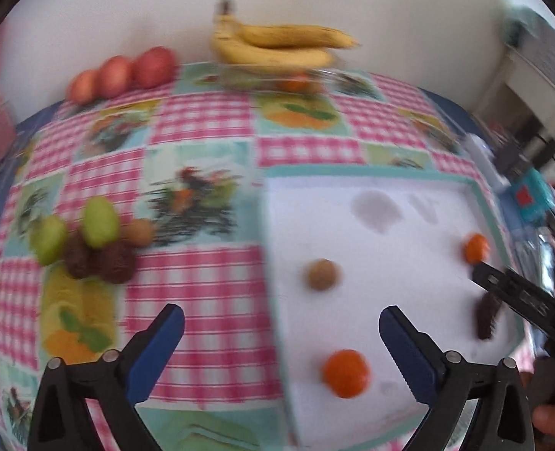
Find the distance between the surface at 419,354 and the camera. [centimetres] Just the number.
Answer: 6.4
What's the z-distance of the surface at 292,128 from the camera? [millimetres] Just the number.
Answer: 249
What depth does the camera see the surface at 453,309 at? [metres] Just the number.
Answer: 0.173
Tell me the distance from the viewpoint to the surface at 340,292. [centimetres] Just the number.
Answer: 17.4
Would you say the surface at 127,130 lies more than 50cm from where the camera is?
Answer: no
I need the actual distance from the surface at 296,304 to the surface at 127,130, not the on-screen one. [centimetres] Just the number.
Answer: 27.5
